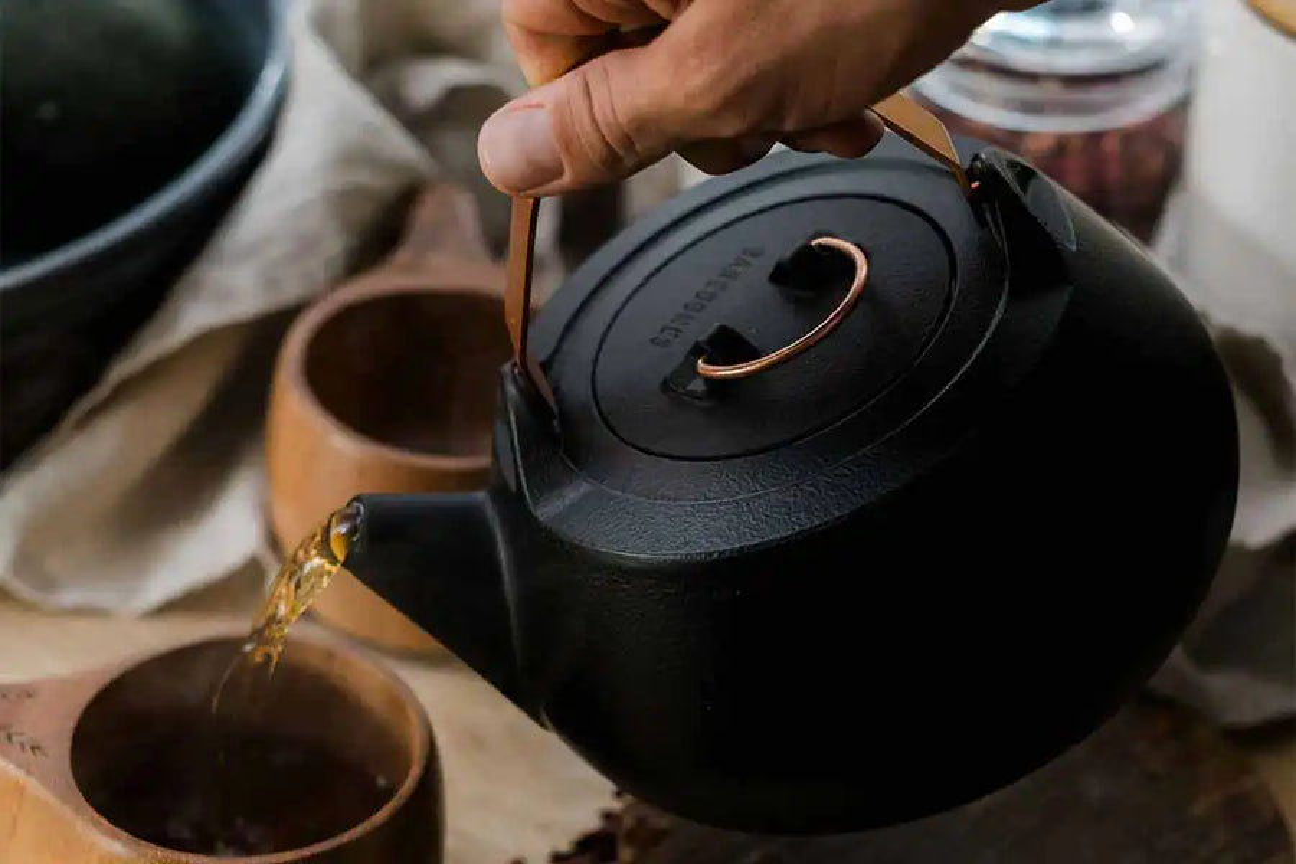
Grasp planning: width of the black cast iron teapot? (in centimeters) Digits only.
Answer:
18.9
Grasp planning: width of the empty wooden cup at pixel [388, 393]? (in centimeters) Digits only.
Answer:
6.8
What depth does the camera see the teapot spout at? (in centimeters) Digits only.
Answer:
63.3
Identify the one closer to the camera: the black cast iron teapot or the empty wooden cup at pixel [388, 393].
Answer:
black cast iron teapot
